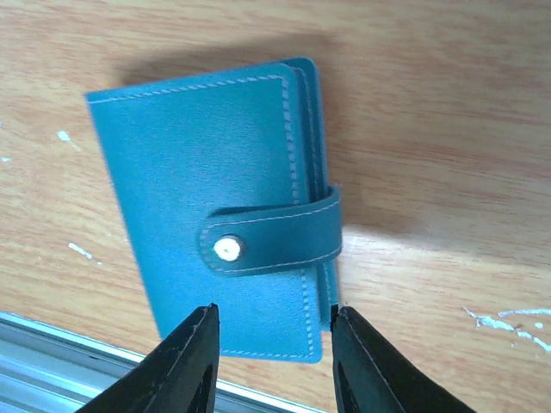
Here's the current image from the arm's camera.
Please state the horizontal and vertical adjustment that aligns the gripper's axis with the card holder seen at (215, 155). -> 1.8 centimetres to the left, 4.1 centimetres up
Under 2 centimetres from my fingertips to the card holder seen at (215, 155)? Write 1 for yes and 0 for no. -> 0
